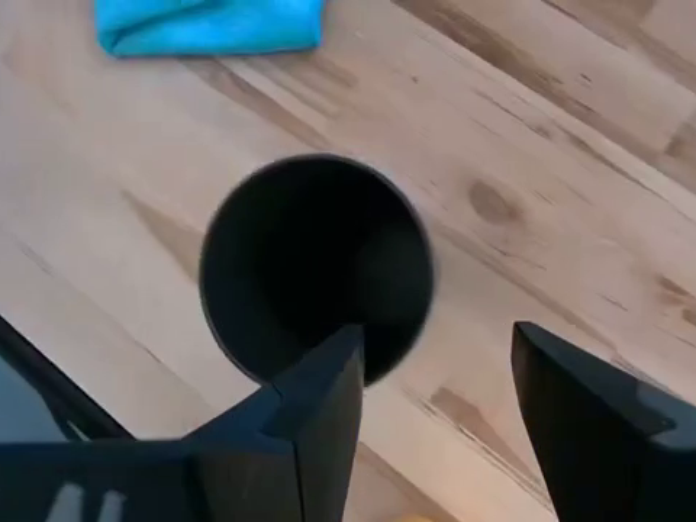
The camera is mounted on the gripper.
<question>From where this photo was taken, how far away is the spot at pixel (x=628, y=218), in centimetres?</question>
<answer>approx. 24.1 centimetres</answer>
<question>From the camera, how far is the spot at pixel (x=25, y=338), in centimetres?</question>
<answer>approx. 34.8 centimetres</answer>
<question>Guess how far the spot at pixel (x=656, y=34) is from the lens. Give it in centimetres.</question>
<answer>approx. 24.0 centimetres</answer>
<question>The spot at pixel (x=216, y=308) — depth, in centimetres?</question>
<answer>approx. 15.9 centimetres</answer>
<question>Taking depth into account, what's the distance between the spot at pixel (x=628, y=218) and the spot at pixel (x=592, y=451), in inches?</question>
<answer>approx. 8.5 inches</answer>
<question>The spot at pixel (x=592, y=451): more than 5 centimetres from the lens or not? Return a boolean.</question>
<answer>true</answer>
